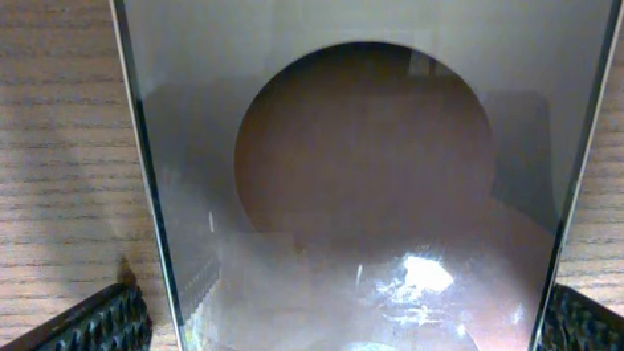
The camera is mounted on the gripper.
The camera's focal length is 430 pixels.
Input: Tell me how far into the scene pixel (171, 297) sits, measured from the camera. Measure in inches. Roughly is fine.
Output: 4
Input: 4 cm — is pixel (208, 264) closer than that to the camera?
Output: no
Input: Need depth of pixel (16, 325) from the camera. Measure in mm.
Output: 105
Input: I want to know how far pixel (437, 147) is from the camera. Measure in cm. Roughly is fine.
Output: 8
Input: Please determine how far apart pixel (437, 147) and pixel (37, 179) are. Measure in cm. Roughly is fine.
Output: 8
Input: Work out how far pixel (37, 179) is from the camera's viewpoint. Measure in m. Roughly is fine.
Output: 0.09
